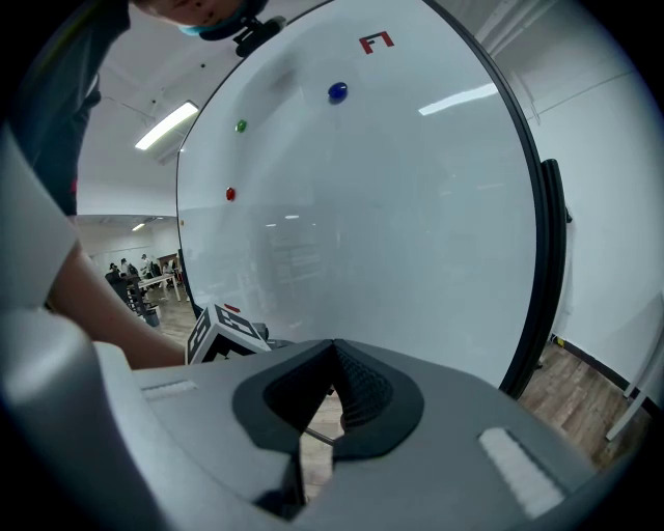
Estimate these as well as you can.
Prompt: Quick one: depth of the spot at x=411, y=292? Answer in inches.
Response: about 7.2 inches

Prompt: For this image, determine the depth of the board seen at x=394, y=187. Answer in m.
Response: about 0.166 metres

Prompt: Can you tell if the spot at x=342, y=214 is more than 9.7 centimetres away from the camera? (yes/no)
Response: yes

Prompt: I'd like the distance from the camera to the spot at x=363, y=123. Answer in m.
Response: about 0.162 metres

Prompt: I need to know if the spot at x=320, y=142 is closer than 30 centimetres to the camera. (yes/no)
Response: yes

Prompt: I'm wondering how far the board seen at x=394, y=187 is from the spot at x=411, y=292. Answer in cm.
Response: about 13.0 centimetres

